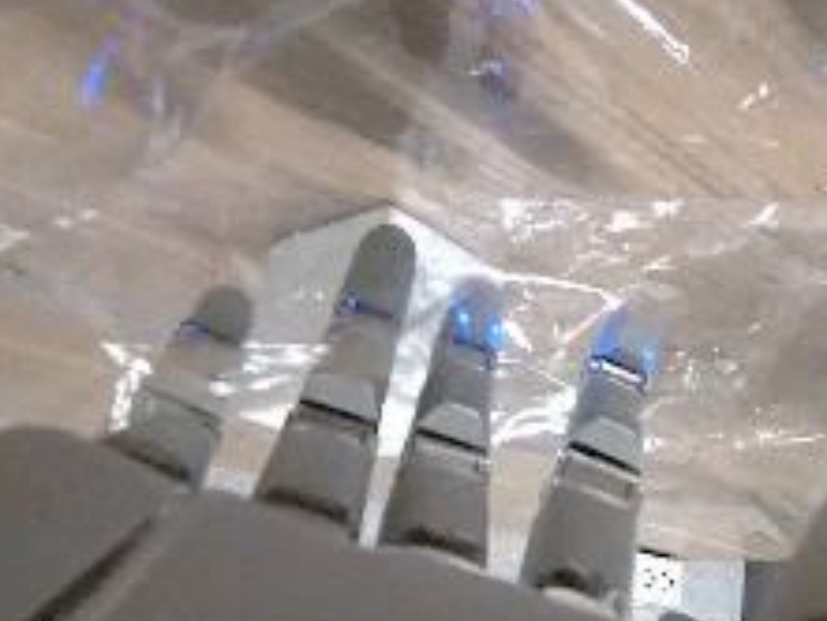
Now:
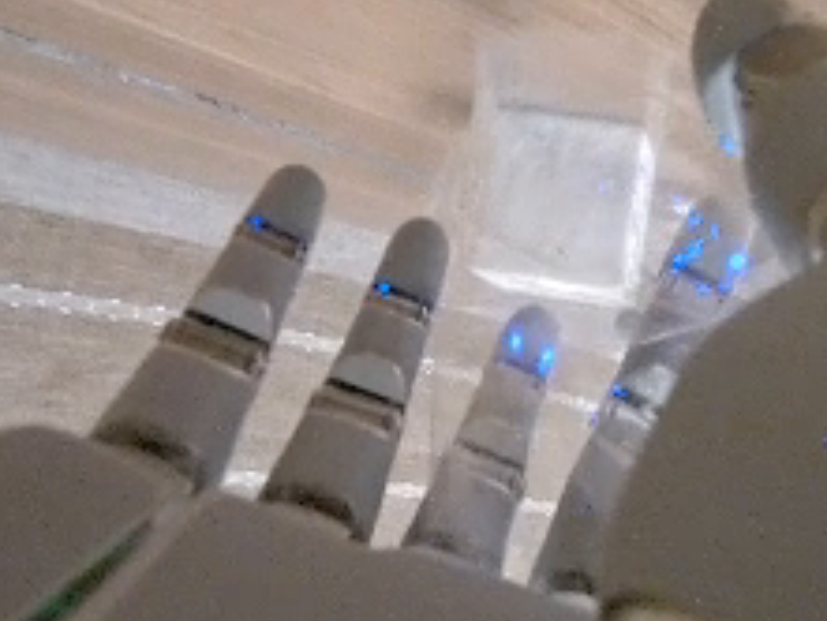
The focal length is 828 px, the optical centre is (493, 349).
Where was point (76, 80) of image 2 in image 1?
out of view
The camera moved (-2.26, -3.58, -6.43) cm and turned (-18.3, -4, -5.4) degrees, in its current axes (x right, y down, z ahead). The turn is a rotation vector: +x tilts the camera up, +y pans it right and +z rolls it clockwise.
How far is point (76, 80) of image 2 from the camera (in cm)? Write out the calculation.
Match in image 1: out of view, so can't triangulate
Depth ≈ 36.3 cm
